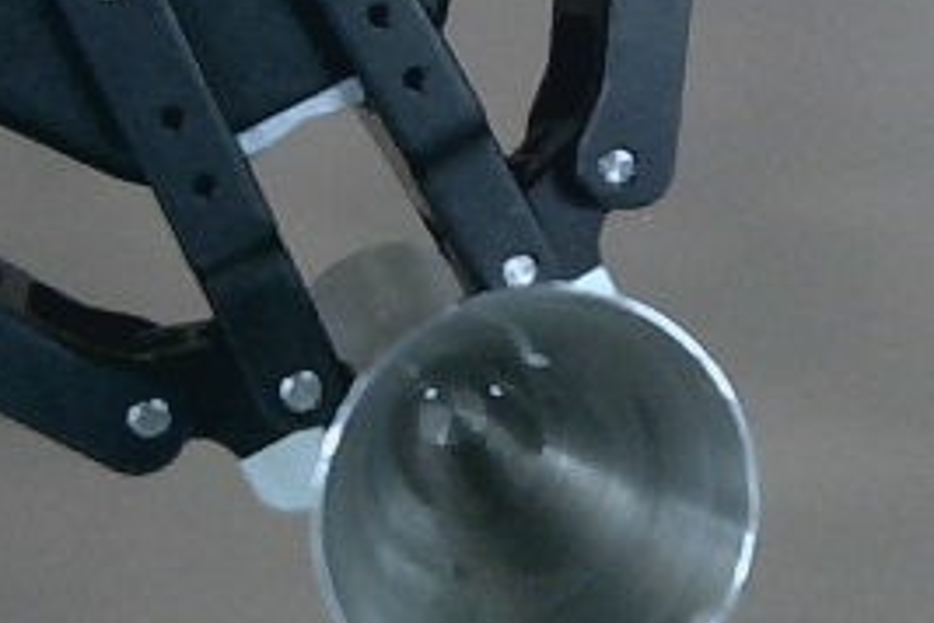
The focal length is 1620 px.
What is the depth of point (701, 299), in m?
0.40
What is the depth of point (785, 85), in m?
0.43
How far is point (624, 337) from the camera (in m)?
0.18
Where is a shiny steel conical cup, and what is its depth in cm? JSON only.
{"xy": [540, 502], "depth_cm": 20.4}
